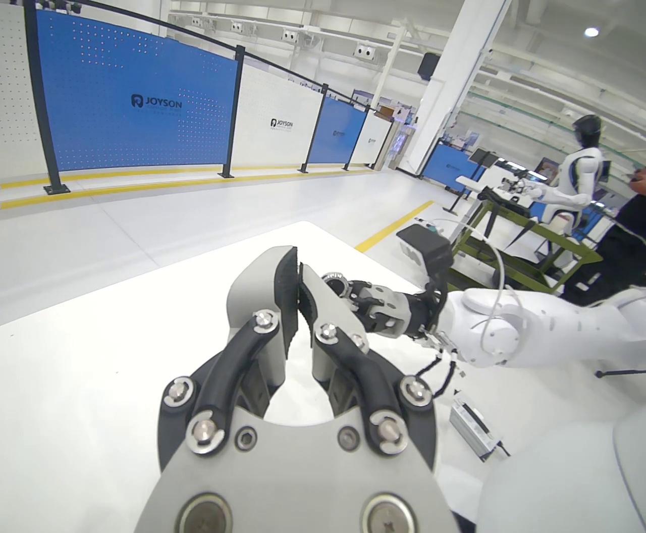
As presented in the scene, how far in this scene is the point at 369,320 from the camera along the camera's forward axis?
281 mm

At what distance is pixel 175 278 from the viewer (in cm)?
48.0

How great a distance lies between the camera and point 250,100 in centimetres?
231.5

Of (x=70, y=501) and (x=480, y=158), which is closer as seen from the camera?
(x=70, y=501)

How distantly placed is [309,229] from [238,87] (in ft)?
6.947

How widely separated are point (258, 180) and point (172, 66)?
47.32 inches

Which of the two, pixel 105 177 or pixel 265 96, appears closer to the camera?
pixel 105 177

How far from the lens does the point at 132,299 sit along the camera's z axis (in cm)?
41.4

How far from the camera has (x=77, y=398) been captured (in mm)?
280

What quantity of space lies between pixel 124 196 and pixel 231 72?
1399mm

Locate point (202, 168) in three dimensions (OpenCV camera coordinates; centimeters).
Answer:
(-102.6, -99.8, 236.7)

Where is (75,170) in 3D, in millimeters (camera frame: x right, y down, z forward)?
(-1590, -686, 1564)

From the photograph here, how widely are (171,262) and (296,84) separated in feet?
8.135

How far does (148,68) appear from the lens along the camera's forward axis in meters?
1.560

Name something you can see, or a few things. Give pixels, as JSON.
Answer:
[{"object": "thin white cable", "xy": [500, 263]}]

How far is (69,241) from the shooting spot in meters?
1.238

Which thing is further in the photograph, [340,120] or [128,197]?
[340,120]

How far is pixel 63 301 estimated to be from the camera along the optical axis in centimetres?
98.6
